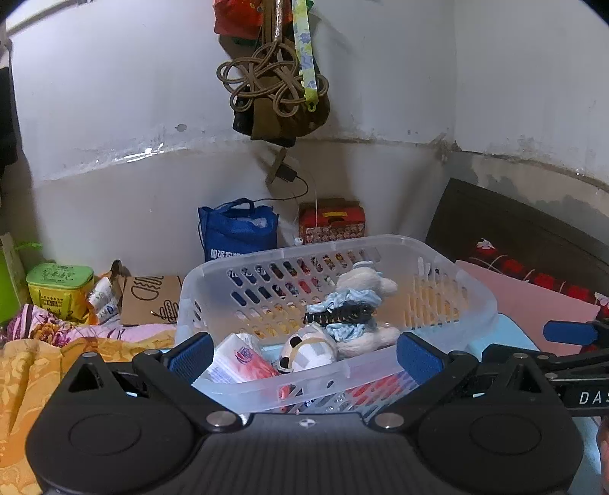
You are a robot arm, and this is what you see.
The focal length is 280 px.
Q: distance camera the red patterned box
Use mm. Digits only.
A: 1099
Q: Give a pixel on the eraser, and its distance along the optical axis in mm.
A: can't see any eraser
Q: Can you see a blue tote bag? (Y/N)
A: Y
